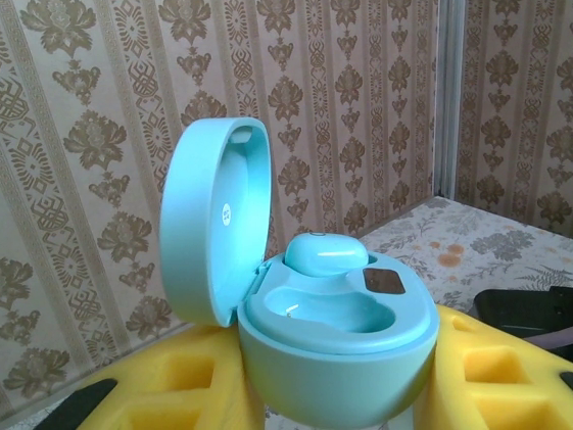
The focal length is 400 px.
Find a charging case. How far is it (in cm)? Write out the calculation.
Location: (338, 345)
Edge pixels: (168, 168), (407, 404)
Size in pixels = √((407 − 168)² + (404 − 168)²) = 336 px
Real size ≈ 5.5 cm
Depth = focal length × real size ÷ size in pixels = 400 × 5.5 ÷ 336 = 6.5 cm
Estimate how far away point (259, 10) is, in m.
0.58
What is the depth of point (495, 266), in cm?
68.1
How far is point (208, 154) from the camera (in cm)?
6.2
